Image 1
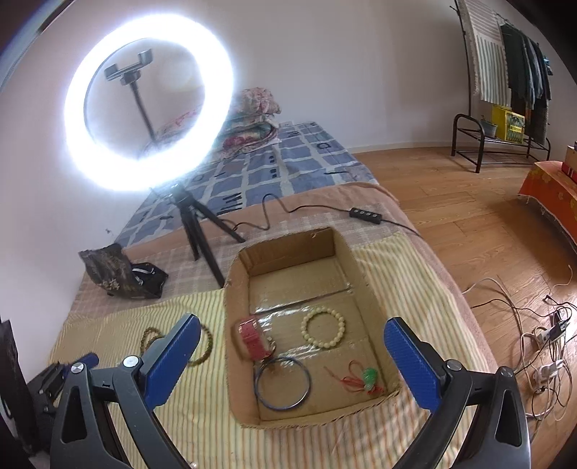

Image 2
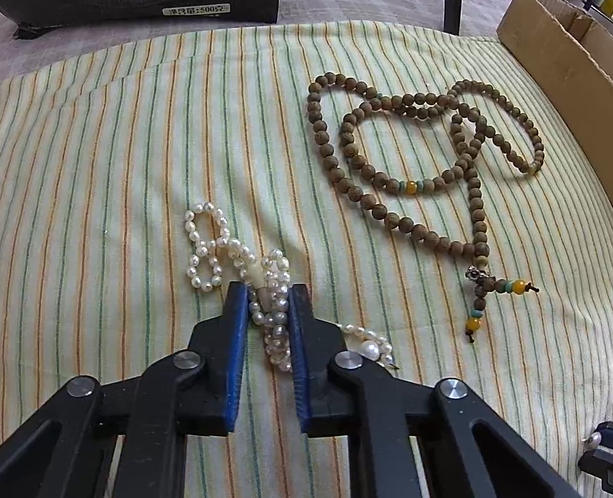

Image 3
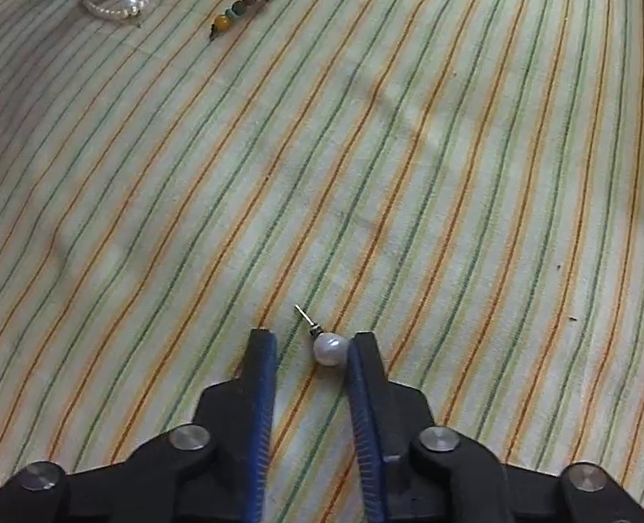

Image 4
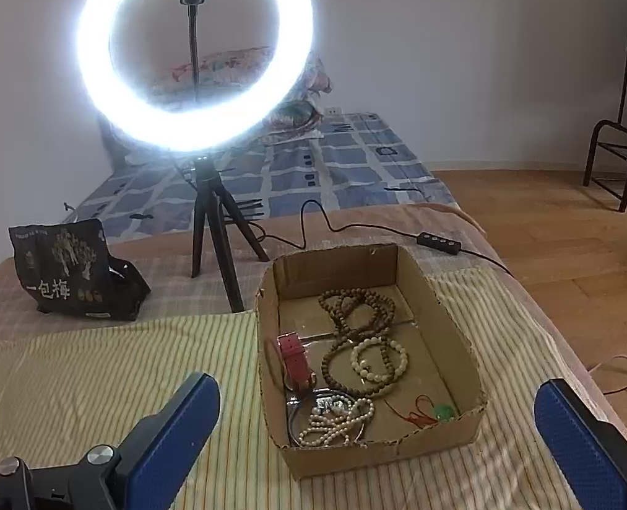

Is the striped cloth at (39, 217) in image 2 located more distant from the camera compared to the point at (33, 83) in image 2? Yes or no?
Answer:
No.
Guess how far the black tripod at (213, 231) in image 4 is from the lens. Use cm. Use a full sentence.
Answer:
The picture puts the black tripod at (213, 231) in image 4 at a depth of 47.0 centimetres.
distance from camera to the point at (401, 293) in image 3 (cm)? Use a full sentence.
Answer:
The point at (401, 293) in image 3 has a depth from the camera of 13.1 centimetres.
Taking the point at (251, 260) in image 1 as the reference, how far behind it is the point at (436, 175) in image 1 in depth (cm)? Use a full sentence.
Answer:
The difference in camera distance, the point at (436, 175) in image 1 minus the point at (251, 260) in image 1, is 76.8 centimetres.
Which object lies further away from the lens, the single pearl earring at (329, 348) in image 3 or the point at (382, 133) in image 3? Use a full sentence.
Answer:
Ranking the single pearl earring at (329, 348) in image 3 and the point at (382, 133) in image 3 by depth, the farther comes out as the point at (382, 133) in image 3.
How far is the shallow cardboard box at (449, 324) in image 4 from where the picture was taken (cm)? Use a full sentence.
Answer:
The range from the camera to the shallow cardboard box at (449, 324) in image 4 is 33.7 centimetres.
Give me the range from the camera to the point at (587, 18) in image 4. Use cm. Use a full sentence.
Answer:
Measured from the camera, the point at (587, 18) in image 4 is 131.0 centimetres away.
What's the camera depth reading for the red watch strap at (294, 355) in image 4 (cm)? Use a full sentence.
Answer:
The distance between the lens and the red watch strap at (294, 355) in image 4 is 33.1 centimetres.
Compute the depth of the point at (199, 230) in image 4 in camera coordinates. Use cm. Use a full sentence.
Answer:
The camera is separated from the point at (199, 230) in image 4 by 51.9 centimetres.
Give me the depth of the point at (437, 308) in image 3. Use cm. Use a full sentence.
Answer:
Measured from the camera, the point at (437, 308) in image 3 is 12.9 centimetres away.
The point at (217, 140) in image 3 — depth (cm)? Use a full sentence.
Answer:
Relative to the camera, the point at (217, 140) in image 3 sits at a depth of 15.1 centimetres.
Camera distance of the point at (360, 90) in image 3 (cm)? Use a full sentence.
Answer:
Along the camera's viewing axis, the point at (360, 90) in image 3 is 15.4 centimetres out.
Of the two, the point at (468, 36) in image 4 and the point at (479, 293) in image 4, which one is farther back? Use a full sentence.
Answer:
Out of the point at (468, 36) in image 4 and the point at (479, 293) in image 4, the one further from the camera is the point at (468, 36) in image 4.
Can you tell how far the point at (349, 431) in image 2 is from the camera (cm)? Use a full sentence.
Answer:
The z-distance from the camera to the point at (349, 431) in image 2 is 7.1 centimetres.
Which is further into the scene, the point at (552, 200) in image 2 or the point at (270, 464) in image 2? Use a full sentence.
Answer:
Of the point at (552, 200) in image 2 and the point at (270, 464) in image 2, the one sitting further away is the point at (552, 200) in image 2.
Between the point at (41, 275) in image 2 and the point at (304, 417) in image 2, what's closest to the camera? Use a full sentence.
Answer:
Of the point at (304, 417) in image 2 and the point at (41, 275) in image 2, the one nearer the lens is the point at (304, 417) in image 2.
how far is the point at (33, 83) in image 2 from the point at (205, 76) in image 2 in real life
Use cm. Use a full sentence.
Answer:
The estimated distance from the point at (33, 83) in image 2 to the point at (205, 76) in image 2 is 11.3 centimetres.
